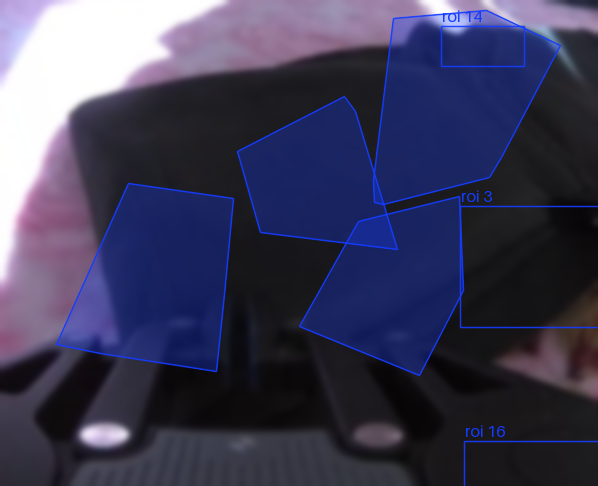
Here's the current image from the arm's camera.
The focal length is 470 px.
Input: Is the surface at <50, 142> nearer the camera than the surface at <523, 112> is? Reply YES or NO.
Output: YES
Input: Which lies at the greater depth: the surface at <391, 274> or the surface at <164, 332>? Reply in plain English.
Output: The surface at <391, 274>, by depth.
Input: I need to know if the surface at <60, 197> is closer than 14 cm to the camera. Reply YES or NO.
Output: NO
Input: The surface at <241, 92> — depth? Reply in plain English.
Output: 23.2 cm or so.
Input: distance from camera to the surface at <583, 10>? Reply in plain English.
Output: 68.1 cm, roughly.
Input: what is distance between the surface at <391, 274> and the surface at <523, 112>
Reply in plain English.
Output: The distance is about 17.9 cm.
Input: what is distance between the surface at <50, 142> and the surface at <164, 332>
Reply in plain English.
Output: Best guess: 20.2 cm.
